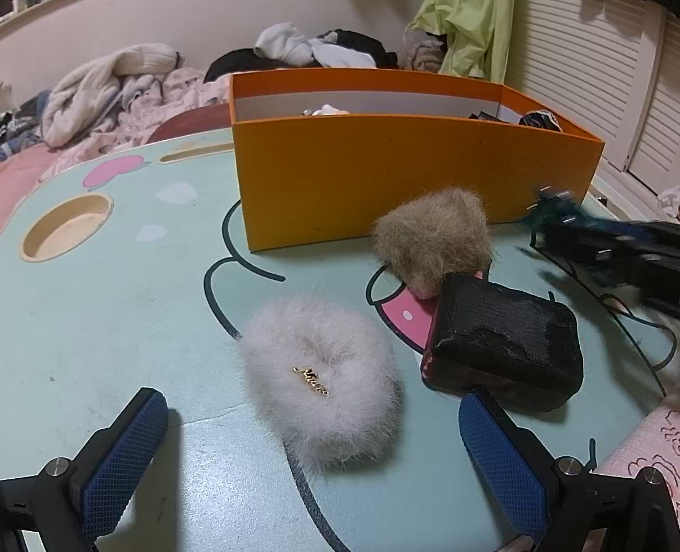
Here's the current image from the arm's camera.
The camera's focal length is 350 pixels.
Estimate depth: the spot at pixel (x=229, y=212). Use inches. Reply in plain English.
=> The range from the camera to the spot at pixel (x=229, y=212) is 7.6in.
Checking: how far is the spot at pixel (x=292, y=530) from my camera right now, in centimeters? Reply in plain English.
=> The spot at pixel (x=292, y=530) has a depth from the camera of 8.0cm.
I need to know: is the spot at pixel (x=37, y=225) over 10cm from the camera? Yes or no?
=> Yes
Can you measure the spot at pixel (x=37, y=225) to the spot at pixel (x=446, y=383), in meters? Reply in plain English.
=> The spot at pixel (x=446, y=383) lies at a distance from the spot at pixel (x=37, y=225) of about 0.282m.
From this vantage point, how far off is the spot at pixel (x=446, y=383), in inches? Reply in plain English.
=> Looking through the camera, the spot at pixel (x=446, y=383) is about 4.4in away.
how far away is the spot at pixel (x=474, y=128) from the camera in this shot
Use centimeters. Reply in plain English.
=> From the viewpoint of this photo, the spot at pixel (x=474, y=128) is 14.7cm away.
